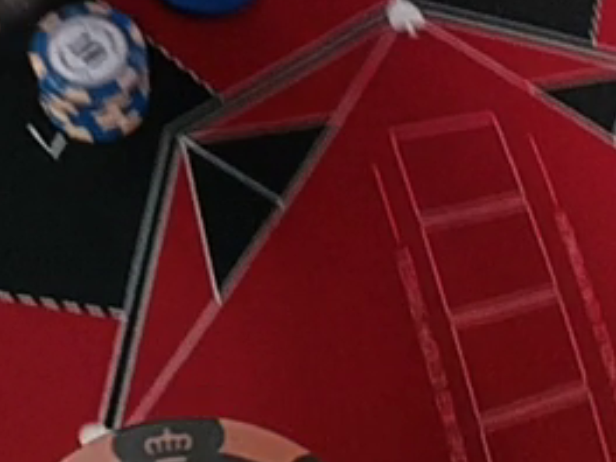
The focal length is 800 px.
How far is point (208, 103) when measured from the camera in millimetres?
286

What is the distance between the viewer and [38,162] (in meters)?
0.266

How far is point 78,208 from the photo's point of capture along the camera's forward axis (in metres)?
0.263

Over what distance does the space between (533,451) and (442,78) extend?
14.6 cm

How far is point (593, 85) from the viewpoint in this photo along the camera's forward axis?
1.061 feet

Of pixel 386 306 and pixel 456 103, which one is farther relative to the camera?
pixel 456 103

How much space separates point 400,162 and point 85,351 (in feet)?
0.430

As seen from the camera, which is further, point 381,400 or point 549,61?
point 549,61

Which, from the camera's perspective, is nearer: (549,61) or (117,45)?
(117,45)

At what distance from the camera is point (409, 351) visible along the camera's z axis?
0.268 meters

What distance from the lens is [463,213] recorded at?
29.0 centimetres

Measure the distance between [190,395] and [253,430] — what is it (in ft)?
0.576

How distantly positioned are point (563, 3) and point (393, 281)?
15.8cm

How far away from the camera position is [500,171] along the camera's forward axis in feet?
0.983

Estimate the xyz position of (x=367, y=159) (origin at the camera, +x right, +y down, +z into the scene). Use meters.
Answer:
(0.022, -0.026, 0.291)

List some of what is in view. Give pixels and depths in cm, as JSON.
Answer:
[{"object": "mat", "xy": [528, 103], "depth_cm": 31.3}]

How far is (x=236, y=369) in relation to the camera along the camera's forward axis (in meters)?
0.255

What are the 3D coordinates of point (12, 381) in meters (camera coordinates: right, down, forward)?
(-0.092, 0.050, 0.239)
